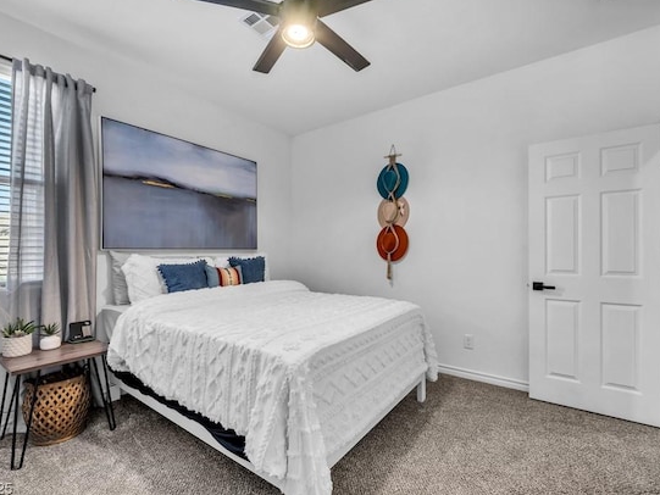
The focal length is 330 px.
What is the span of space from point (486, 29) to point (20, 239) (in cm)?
343

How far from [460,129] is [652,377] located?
2.36m

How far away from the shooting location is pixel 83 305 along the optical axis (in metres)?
2.40

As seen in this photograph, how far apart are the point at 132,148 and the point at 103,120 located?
27cm

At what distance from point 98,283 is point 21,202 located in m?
0.75

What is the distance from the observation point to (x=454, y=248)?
3.13 meters

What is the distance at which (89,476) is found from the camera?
178 cm

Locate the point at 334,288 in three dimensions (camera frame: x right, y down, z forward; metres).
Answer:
(0.06, 0.49, 4.01)

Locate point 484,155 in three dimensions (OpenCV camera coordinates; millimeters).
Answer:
(1402, -833, 2975)

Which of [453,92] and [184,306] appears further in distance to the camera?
[453,92]

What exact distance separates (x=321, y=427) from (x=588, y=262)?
2.24 metres

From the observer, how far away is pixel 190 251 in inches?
127

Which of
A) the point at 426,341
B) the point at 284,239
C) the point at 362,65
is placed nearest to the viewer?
the point at 362,65

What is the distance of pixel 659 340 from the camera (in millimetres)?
2174

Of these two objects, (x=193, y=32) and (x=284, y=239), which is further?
(x=284, y=239)

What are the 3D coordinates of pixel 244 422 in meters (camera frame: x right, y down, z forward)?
(-0.39, 0.81, 1.55)

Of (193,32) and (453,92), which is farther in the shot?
(453,92)

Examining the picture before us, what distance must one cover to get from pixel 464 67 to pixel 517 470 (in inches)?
115

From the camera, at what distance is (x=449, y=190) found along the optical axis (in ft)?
10.4

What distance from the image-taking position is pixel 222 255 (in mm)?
3493

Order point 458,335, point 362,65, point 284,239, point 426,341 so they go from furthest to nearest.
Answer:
point 284,239, point 458,335, point 426,341, point 362,65

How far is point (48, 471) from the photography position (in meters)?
1.82

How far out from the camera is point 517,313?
282 centimetres
